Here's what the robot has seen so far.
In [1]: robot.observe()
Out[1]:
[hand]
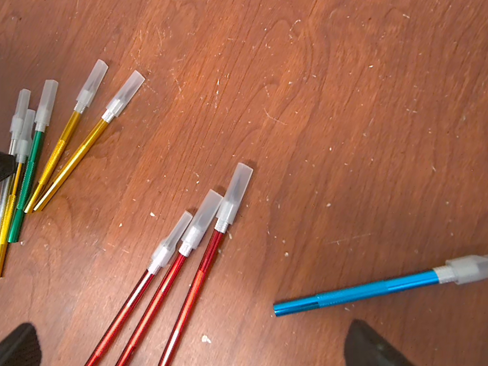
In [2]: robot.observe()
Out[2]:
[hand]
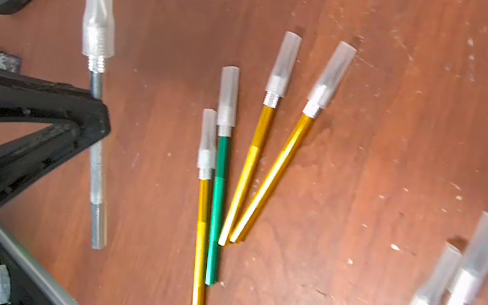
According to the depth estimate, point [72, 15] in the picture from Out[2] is 45.1 centimetres from the camera.
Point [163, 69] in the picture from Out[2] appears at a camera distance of 35.0 centimetres.
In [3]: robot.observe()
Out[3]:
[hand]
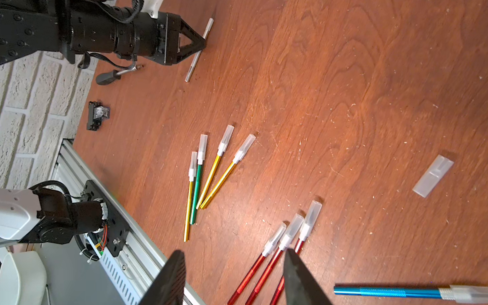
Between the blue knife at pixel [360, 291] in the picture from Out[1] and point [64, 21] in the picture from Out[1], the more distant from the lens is point [64, 21] in the picture from Out[1].
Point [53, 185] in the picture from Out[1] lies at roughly 24.9 centimetres from the camera.
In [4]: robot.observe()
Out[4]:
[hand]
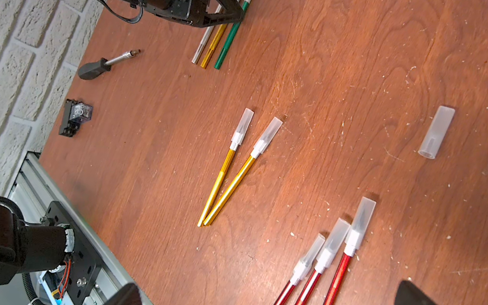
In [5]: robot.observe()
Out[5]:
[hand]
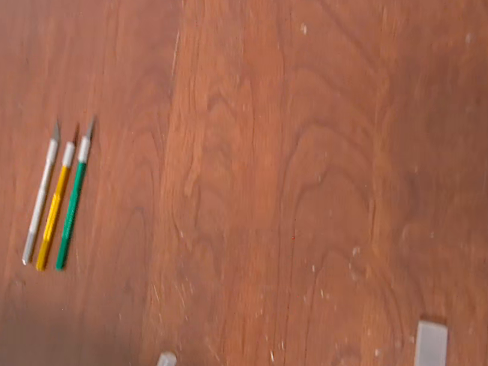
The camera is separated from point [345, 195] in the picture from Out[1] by 22.6 centimetres.
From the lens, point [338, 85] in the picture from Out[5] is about 27.5 centimetres away.
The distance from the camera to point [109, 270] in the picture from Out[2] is 36.3 centimetres.
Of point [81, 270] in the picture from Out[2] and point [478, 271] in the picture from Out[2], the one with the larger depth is point [81, 270] in the picture from Out[2].
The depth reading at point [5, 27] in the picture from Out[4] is 57.0 centimetres.
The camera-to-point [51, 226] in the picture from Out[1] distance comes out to 24.7 centimetres.
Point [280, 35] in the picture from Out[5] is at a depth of 29.8 centimetres.
